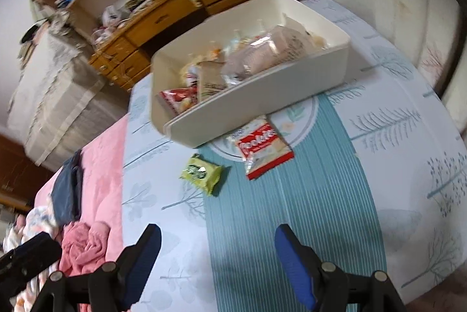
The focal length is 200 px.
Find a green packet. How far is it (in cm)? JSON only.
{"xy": [203, 174], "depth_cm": 29.4}
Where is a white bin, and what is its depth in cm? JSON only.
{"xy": [282, 85], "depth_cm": 23.3}
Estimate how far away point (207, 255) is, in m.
0.268
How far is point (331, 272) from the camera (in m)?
0.070
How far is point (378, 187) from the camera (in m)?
0.187
